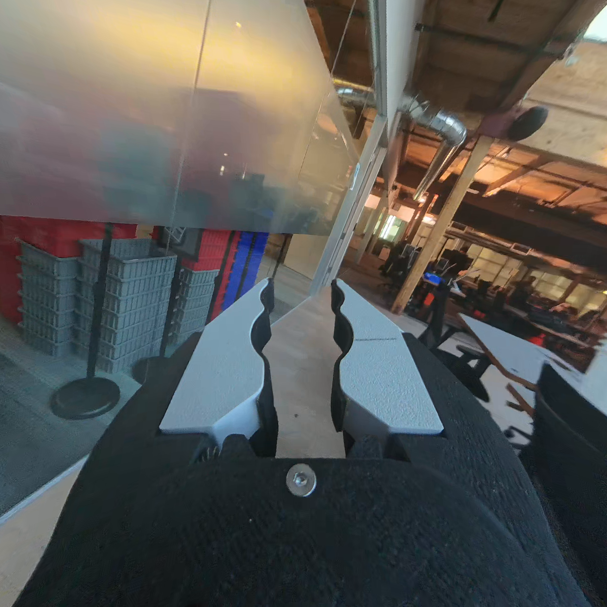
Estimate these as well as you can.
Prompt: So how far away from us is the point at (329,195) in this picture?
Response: The distance from the camera to the point at (329,195) is 241 centimeters.

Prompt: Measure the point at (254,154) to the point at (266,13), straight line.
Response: The distance separating the point at (254,154) and the point at (266,13) is roughly 42 centimeters.

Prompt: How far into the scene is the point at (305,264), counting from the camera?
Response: The point at (305,264) has a depth from the camera of 480 centimeters.

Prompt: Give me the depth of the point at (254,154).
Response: Seen from the camera, the point at (254,154) lies at a depth of 111 centimeters.

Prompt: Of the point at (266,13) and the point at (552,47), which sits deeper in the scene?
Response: Of the point at (266,13) and the point at (552,47), the one sitting further away is the point at (552,47).

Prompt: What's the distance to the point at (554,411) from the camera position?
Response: The point at (554,411) is at a depth of 70 centimeters.

